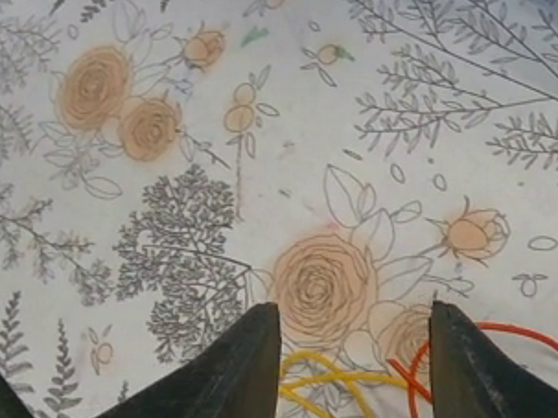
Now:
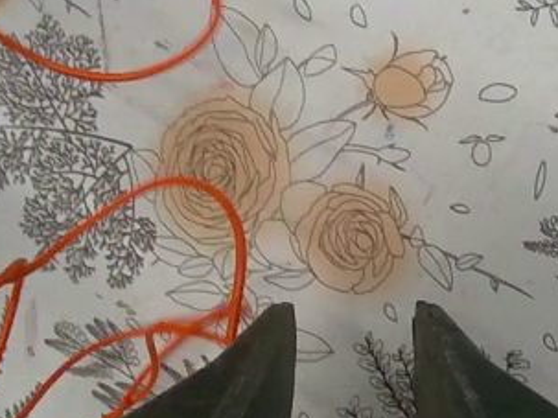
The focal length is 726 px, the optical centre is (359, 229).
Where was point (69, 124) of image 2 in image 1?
[200, 247]
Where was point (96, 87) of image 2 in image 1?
[227, 220]
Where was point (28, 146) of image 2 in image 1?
[164, 261]
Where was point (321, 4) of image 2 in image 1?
[412, 172]
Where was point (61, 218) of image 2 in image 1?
[183, 320]
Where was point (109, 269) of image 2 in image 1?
hidden
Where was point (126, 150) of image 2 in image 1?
[245, 269]
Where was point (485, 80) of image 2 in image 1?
[533, 233]
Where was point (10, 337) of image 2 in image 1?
hidden
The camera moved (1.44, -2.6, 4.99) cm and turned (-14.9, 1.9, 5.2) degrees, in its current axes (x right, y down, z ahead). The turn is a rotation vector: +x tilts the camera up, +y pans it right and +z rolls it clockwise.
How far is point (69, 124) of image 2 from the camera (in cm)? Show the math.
Match in image 1: (200, 247)
Lens distortion: small
With the camera's turn undone = (200, 247) rotated by (14.9, -1.9, -5.2) degrees = (164, 71)
Parallax in x = 164 - 69 = 95 px
Pixels from centre = 164 - 359 = -195 px
Depth = (focal length * move right - pixels from centre * move ahead) / parallax = (726 * 1.44 - (-195) * 4.99) / 95 = (1045.44 - (-973.05)) / 95 = 2018.49 / 95 = 21.2 cm
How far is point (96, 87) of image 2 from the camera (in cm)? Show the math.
Match in image 1: (227, 220)
Lens distortion: small
With the camera's turn undone = (227, 220) rotated by (14.9, -1.9, -5.2) degrees = (188, 40)
Parallax in x = 188 - 96 = 92 px
Pixels from centre = 188 - 359 = -171 px
Depth = (focal length * move right - pixels from centre * move ahead) / parallax = (726 * 1.44 - (-171) * 4.99) / 92 = (1045.44 - (-853.29)) / 92 = 1898.73 / 92 = 20.6 cm
